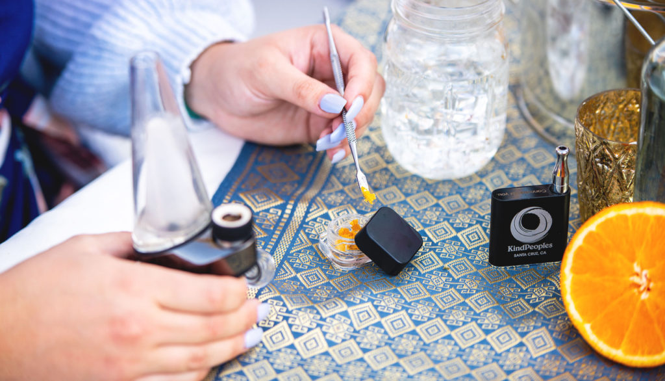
What distance separates the gold textured drinking glass from the camera, in inches? No need to be exact.
20 inches

The surface at [481, 21] or the surface at [651, 311]: which one is farther away from the camera?
the surface at [481, 21]

Between the small glass jar of concentrate at [343, 242] and the gold textured drinking glass at [606, 148], how far is it, in inches? No need to be exact.
6 inches

Quick one: depth of the small glass jar of concentrate at [343, 242], in inches? No need to be exact.
21 inches

Give me the range from the camera to the black jar lid. Measure in inches. No need to be exact.
20 inches

